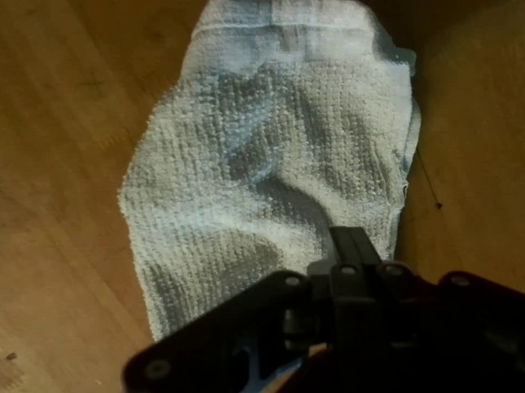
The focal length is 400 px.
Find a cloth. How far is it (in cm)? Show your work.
Location: (272, 160)
Edge pixels: (122, 185), (418, 112)
Size in pixels = sqrt((418 - 122)^2 + (185 - 112)^2) = 305 px
Physical size ≈ 18.1 cm
Distance = focal length * physical size / size in pixels = 400 * 18.1 / 305 = 23.7 cm
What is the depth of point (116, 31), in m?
0.23
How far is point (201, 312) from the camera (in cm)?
24.9
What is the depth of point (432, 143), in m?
0.28
